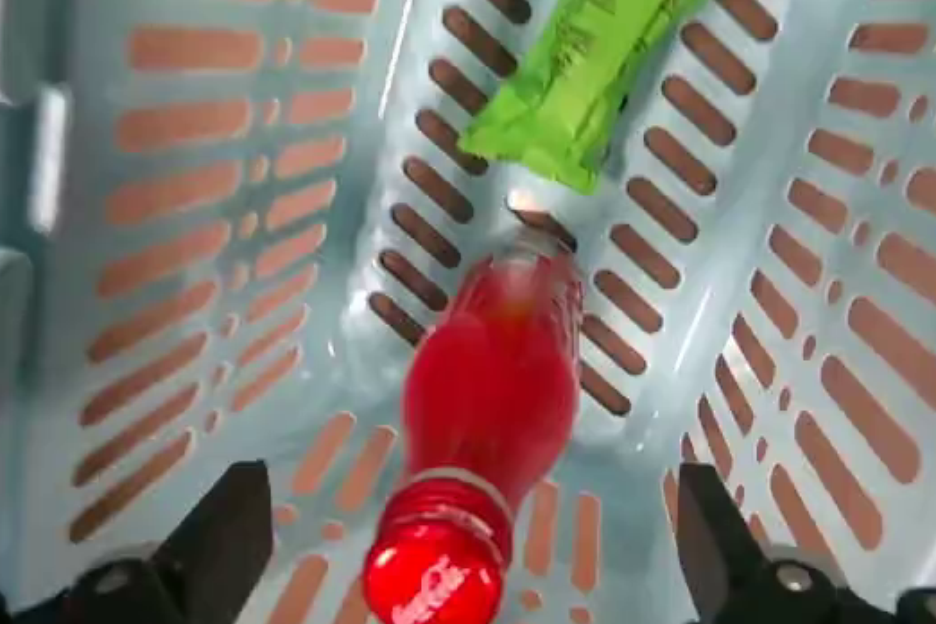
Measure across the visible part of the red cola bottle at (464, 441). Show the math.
Real size ≈ 4.2 cm
Endpoints: (401, 427), (555, 461)
Size in pixels = √((555 - 401)² + (461 - 427)²) = 158 px
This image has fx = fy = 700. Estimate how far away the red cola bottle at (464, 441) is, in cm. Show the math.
Distance = focal length · real size / size in pixels = 700 · 4.2 / 158 = 18.6 cm
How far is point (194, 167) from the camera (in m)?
0.189
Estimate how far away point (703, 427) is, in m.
0.276
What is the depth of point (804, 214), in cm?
24.2
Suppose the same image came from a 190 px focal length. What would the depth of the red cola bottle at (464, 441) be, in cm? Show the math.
Distance = focal length · real size / size in pixels = 190 · 4.2 / 158 = 5.1 cm
